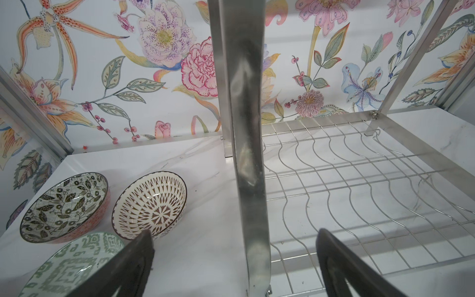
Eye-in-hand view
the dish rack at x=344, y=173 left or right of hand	right
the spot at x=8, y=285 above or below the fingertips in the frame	below
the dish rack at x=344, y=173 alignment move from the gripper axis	right: 23.6 cm and down: 12.5 cm
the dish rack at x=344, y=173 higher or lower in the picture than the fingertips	higher
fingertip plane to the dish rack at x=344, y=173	22.9 cm
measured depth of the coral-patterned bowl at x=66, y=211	30.5 cm
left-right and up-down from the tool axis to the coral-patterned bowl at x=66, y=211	left: 30.6 cm and down: 15.3 cm
